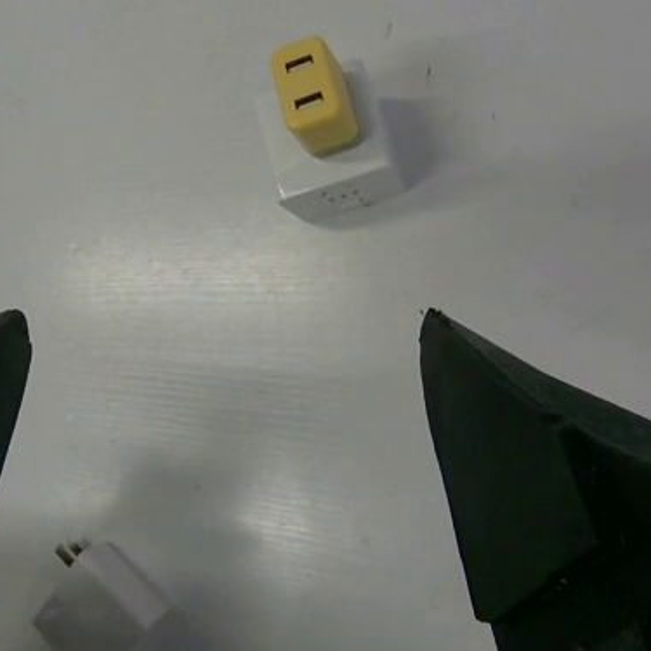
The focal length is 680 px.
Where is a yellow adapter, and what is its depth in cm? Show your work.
Location: (309, 82)
Endpoints: (297, 42), (330, 152)
Span in the image = sqrt((330 - 297)^2 + (152 - 42)^2) = 115 px
Real span ≈ 5.2 cm
Distance from the camera = focal length * real span / span in the image = 680 * 5.2 / 115 = 30.7 cm
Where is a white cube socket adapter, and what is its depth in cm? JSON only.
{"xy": [318, 188], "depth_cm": 32.9}
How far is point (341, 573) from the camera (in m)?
0.36
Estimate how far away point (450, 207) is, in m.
0.36
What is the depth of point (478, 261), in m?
0.35
